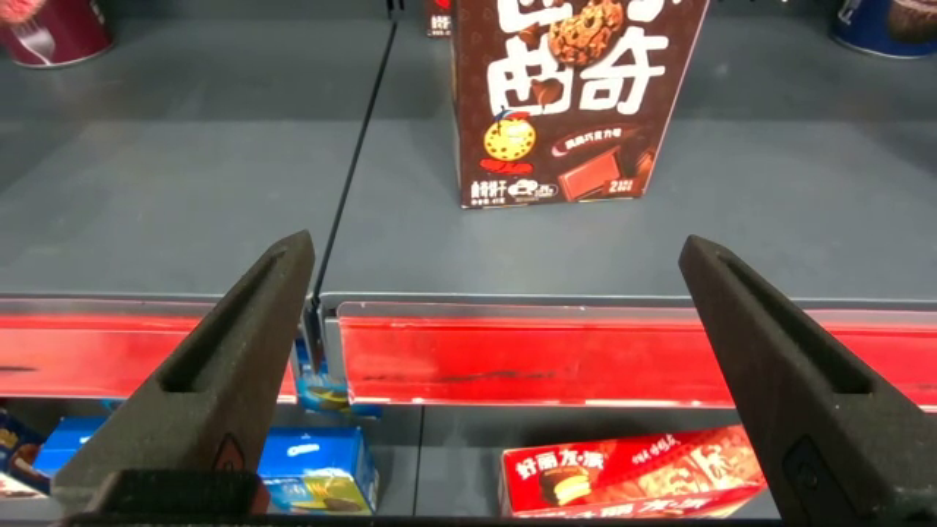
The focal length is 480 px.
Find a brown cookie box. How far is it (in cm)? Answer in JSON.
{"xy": [571, 66], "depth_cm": 18.5}
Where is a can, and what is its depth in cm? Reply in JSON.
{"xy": [53, 31], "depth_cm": 32.1}
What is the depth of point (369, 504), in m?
0.494
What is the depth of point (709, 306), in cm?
10.9
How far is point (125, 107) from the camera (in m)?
0.301
